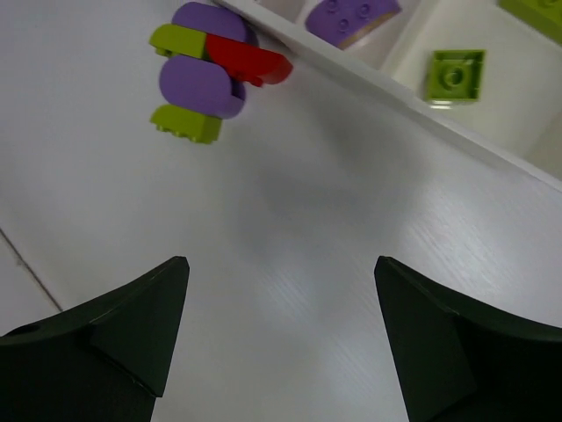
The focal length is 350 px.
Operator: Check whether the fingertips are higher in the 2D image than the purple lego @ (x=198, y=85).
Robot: no
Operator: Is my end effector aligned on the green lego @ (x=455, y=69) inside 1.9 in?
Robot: no
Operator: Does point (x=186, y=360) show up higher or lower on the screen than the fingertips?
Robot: lower
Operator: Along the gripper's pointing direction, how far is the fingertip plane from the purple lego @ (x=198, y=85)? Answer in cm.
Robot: about 16.8 cm
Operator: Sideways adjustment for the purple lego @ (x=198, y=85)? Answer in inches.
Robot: 2.5 in left
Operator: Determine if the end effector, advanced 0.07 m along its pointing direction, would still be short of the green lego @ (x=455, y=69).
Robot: yes
